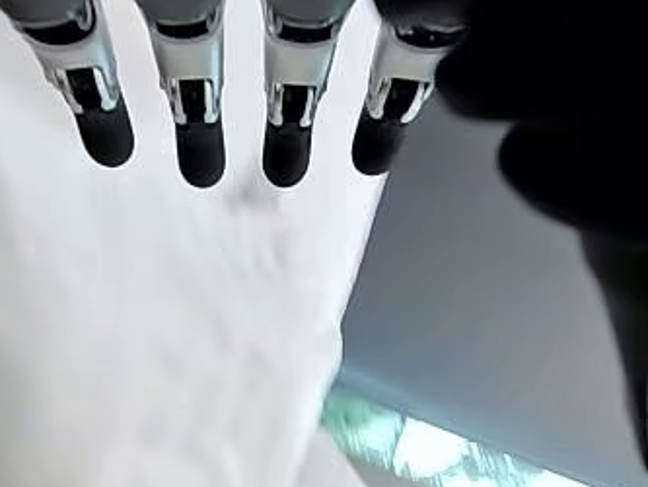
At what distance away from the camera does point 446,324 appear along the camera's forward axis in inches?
46.84

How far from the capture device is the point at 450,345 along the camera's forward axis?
3.935ft

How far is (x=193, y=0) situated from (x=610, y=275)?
7.1cm

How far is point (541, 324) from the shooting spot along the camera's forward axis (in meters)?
1.148

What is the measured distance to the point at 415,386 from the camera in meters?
1.244

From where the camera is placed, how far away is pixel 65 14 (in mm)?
94

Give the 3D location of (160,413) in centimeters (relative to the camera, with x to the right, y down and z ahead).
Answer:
(-8.7, 9.1, 31.2)

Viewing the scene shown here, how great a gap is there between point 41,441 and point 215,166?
0.164 metres

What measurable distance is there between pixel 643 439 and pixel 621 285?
0.025 m

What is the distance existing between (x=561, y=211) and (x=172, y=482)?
32.9 cm

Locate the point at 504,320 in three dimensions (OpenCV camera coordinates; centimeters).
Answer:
(32.3, 14.2, 116.1)

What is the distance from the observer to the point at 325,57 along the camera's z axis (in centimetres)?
13.0

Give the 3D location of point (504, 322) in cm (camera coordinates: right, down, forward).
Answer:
(32.3, 14.6, 116.2)

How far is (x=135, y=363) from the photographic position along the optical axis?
28.4cm

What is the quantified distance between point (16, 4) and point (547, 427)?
1.264 m

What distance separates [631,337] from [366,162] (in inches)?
3.90

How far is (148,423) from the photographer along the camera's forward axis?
1.001 ft

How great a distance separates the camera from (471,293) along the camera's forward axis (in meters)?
1.160
